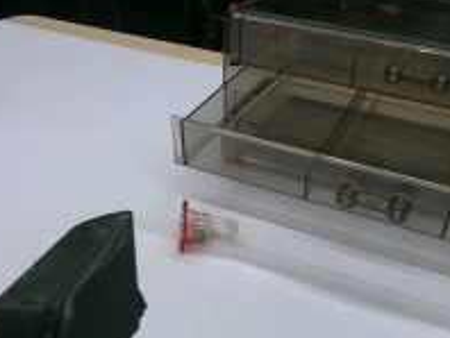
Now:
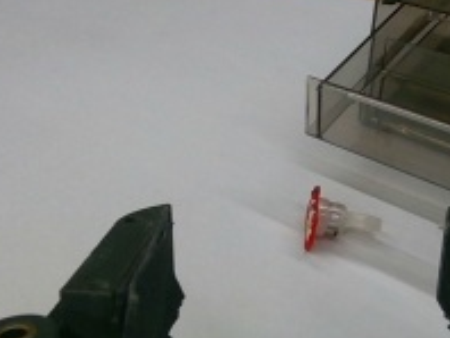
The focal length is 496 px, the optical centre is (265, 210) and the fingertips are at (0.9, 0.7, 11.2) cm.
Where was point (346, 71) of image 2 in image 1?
[204, 111]
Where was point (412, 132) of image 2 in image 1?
[260, 162]
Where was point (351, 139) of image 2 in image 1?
[209, 163]
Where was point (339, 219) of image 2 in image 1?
[204, 224]
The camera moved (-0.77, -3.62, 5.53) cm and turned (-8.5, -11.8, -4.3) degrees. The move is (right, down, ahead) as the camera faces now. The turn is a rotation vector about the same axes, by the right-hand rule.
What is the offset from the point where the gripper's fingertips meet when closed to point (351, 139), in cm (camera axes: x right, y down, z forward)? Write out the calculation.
In image 1: (209, 163)
Lens distortion: small
With the camera's turn undone = (209, 163) rotated by (8.5, 11.8, 4.3) degrees = (318, 87)
Parallax in y = 87 - 139 = -52 px
Pixels from centre = 87 - 210 = -123 px
Depth = (focal length · move down - pixels from centre · move ahead) / parallax = (496 · (-3.62) - (-123) · 5.53) / (-52) = (-1795.52 - (-680.19)) / (-52) = -1115.33 / (-52) = 21.4 cm
Right of the camera = (x - centre x) · depth / focal length = (351 - 265) · 21.4 / 496 = 3.7 cm
Down from the camera = (y - centre y) · depth / focal length = (139 - 210) · 21.4 / 496 = -3.1 cm
From the fingertips = (right, down, depth) - fingertips = (3.7, -3.1, 21.4) - (0.9, 0.7, 11.2) = (2.8, -3.8, 10.2) cm
Would the fingertips close on that exact spot? no
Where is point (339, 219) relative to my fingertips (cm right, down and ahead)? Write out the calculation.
In image 1: (204, 224)
Lens distortion: small
With the camera's turn undone = (204, 224) rotated by (8.5, 11.8, 4.3) degrees = (308, 149)
Parallax in y = 149 - 219 = -70 px
Pixels from centre = 149 - 210 = -61 px
Depth = (focal length · move down - pixels from centre · move ahead) / parallax = (496 · (-3.62) - (-61) · 5.53) / (-70) = (-1795.52 - (-337.33)) / (-70) = -1458.19 / (-70) = 20.8 cm
Right of the camera = (x - centre x) · depth / focal length = (339 - 265) · 20.8 / 496 = 3.1 cm
Down from the camera = (y - centre y) · depth / focal length = (219 - 210) · 20.8 / 496 = 0.4 cm
From the fingertips = (right, down, depth) - fingertips = (3.1, 0.4, 20.8) - (0.9, 0.7, 11.2) = (2.2, -0.3, 9.6) cm
Would the fingertips close on that exact spot? no
